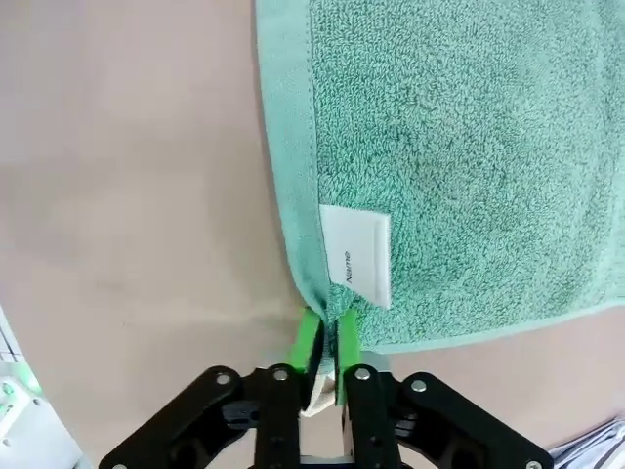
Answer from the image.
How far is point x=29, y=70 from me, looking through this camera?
0.097 metres
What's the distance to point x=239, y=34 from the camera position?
0.107 metres
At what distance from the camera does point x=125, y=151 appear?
0.117 metres
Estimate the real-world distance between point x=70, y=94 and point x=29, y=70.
0.026 metres
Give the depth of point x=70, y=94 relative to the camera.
0.105 metres
